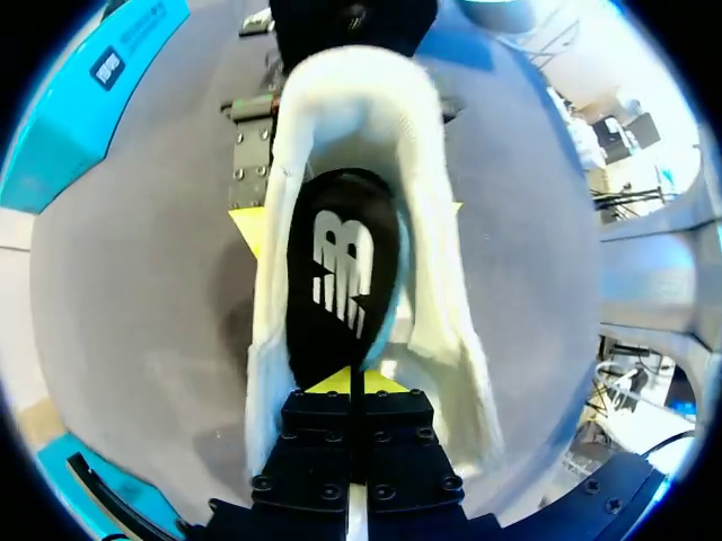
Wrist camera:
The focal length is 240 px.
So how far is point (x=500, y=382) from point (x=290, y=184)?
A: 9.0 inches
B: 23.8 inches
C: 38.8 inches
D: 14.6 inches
A

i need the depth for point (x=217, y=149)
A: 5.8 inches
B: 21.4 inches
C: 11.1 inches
A

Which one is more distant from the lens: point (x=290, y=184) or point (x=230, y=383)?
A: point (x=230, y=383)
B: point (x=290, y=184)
A

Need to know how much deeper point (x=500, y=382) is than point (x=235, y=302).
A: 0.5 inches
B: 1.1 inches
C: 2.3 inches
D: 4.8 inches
B

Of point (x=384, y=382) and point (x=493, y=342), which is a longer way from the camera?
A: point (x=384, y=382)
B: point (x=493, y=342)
B

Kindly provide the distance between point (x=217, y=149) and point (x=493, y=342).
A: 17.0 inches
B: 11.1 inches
B

